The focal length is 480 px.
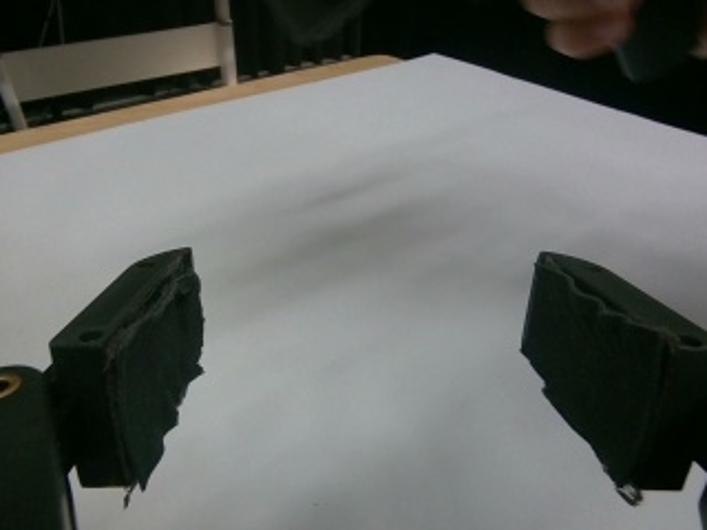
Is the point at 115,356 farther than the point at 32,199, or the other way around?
the point at 32,199

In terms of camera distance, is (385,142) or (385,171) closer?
(385,171)

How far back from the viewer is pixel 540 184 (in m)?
0.38

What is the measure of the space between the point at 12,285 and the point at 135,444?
0.808 feet

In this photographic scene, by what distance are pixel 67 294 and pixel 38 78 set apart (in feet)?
4.53

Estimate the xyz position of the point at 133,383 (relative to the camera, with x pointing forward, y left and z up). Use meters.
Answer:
(0.070, 0.033, -0.018)

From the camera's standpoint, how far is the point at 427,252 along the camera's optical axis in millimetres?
302

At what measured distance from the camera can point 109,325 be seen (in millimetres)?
68

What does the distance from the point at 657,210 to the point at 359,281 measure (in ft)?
0.76

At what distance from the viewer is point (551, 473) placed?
0.637 feet

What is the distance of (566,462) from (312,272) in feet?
0.51

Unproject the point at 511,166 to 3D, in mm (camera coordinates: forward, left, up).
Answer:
(397, -127, 79)

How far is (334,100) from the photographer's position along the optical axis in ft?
1.64

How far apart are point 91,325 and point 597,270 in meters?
0.09

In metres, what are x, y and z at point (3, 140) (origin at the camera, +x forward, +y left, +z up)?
(0.430, 0.333, 0.119)

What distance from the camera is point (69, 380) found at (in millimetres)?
64

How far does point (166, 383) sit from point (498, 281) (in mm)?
234

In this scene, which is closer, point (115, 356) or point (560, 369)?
point (115, 356)

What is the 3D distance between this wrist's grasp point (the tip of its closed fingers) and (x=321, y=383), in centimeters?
11.8

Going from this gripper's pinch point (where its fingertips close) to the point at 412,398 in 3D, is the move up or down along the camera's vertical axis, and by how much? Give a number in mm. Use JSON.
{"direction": "down", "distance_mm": 52}

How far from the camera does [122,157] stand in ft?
1.25

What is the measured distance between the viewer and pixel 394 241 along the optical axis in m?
0.31

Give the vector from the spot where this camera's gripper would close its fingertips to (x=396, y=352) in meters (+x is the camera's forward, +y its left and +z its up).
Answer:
(0.124, -0.020, -0.035)

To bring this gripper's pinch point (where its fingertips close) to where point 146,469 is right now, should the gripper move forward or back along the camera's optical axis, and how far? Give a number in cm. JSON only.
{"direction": "back", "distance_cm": 4.1}

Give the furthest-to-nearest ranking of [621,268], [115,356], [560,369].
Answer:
[621,268] > [560,369] > [115,356]

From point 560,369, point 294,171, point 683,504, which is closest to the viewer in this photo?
point 560,369

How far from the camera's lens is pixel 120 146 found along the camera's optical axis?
0.39m
